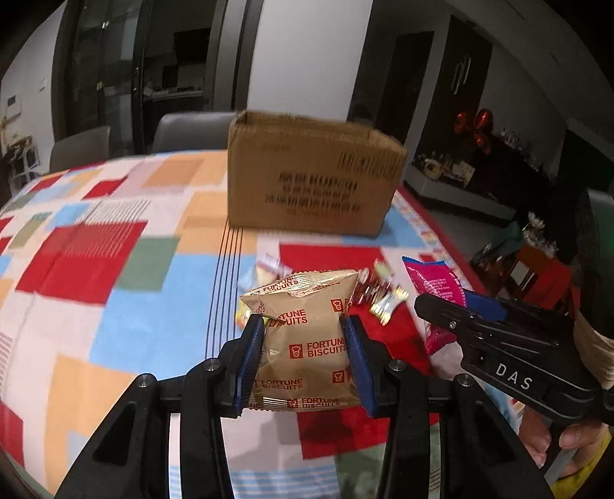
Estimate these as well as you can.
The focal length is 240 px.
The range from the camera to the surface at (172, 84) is 95 inches.
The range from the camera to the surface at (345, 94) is 44 inches.
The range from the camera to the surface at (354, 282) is 5 inches.
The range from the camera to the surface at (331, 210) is 13 inches.
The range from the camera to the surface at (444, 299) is 6 inches.
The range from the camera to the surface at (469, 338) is 4 inches.
